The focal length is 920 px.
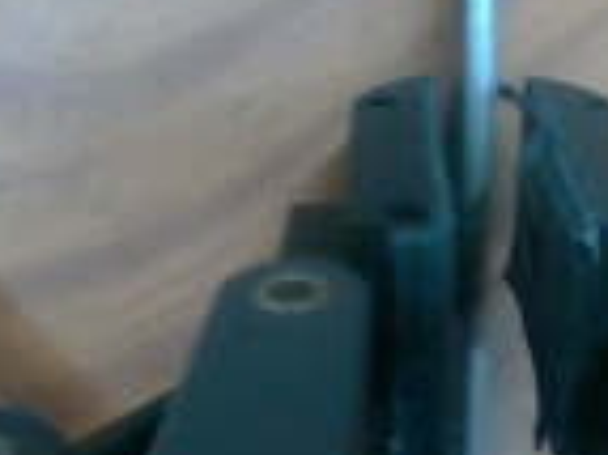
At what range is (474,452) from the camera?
0.105 meters

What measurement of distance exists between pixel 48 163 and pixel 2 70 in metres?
0.010

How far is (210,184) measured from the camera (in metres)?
0.102

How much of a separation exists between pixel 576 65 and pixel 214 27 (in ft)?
0.138

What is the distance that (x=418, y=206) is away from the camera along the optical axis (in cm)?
7.6

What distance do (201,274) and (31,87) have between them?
1.02 inches

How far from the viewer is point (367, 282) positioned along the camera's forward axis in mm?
76

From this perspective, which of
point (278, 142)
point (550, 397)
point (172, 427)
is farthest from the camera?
point (278, 142)

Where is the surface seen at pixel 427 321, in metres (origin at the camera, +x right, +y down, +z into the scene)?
(0.010, 0.008, 0.075)

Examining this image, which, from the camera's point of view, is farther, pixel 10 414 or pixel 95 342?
pixel 95 342

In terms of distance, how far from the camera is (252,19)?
0.101 meters

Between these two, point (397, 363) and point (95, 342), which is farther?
point (95, 342)

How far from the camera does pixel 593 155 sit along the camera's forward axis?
8.1 centimetres

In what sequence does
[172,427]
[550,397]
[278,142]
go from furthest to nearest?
[278,142] > [550,397] > [172,427]

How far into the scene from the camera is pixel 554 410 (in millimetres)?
80

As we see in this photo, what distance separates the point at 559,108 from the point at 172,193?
42 mm

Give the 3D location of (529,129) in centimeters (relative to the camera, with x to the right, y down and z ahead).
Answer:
(2.2, -1.0, 8.9)

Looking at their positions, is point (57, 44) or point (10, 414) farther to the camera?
point (57, 44)

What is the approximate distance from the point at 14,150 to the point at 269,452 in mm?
53

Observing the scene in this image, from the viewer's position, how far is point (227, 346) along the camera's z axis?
2.68 inches

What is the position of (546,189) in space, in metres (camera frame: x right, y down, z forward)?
(0.022, -0.003, 0.081)

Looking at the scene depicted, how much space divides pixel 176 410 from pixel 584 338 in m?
0.034

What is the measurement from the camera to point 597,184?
76 mm
